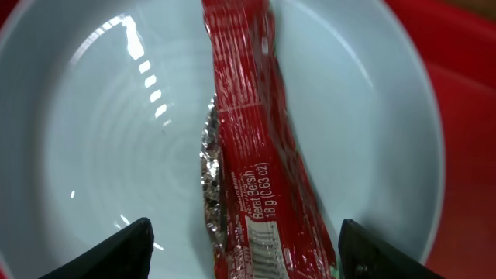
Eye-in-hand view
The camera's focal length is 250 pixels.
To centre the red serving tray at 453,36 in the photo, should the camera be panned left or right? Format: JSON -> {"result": "right"}
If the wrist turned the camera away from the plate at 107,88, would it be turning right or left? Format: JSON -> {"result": "right"}
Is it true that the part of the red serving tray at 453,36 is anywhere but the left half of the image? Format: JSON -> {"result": "yes"}
